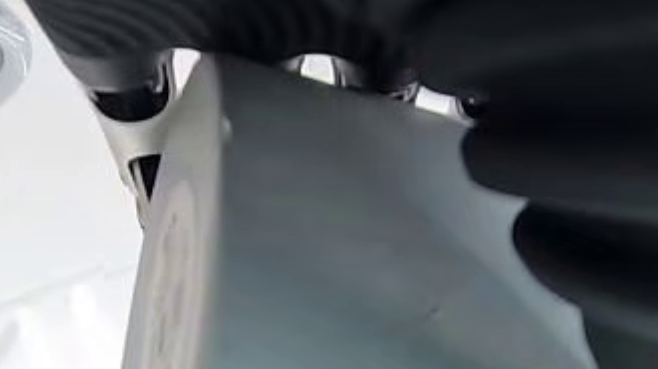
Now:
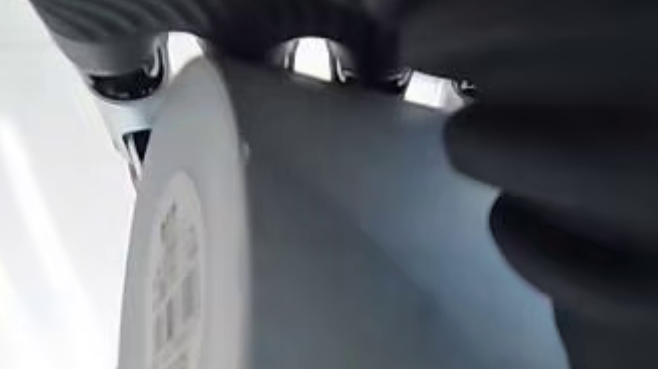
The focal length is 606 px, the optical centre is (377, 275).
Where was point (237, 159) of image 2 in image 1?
moved
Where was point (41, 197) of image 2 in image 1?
out of view
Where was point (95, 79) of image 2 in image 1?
on the gripper
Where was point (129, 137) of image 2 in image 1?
on the gripper
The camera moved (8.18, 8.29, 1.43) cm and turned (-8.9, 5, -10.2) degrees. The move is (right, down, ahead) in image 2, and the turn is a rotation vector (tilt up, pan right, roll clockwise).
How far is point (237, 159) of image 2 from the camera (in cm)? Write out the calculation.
In image 1: it moved, so can't triangulate
Estimated depth ≈ 7.5 cm
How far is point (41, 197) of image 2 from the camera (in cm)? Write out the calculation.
In image 1: out of view, so can't triangulate
Estimated depth ≈ 59.4 cm
